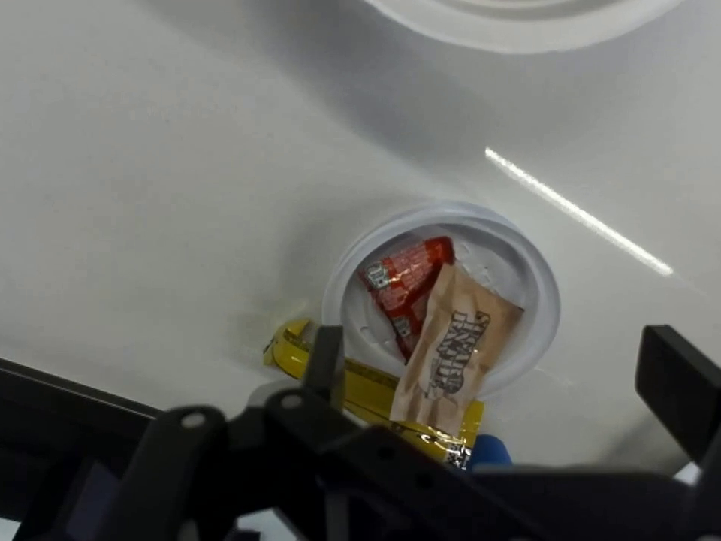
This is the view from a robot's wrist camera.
If you stretched a string from the brown paper sachet near [459, 346] straight to the yellow sachet near [372, 391], how long would it be? Measure in cm. No need to be exact.

4 centimeters.

Tell me how far into the scene the small white bowl near [544, 300] sits, measured from the camera. Measure in cm. No need to be exact.

21 centimeters.

What's the length of the vector from the red sachet near [406, 282] to the small white bowl near [544, 300]? Measure in cm. No need to be exact.

5 centimeters.

